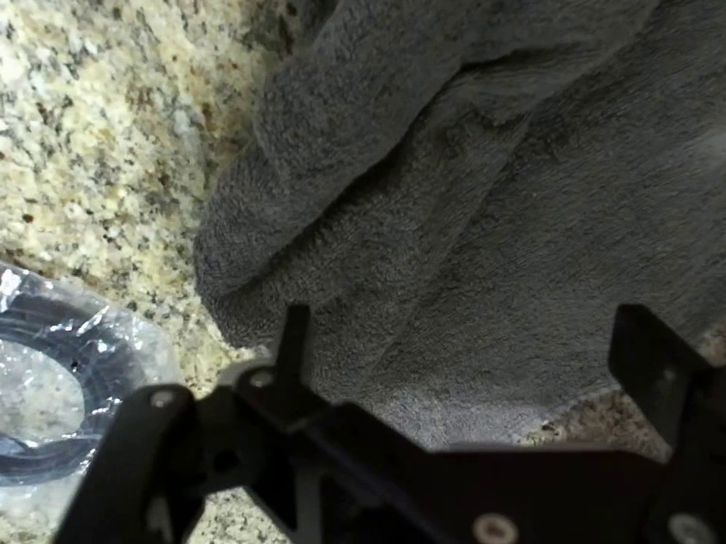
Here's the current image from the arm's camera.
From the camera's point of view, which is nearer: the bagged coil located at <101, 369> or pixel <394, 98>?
pixel <394, 98>

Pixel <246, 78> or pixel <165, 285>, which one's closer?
pixel <246, 78>

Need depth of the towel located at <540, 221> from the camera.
29.1 cm

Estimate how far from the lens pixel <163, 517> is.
8.2 cm

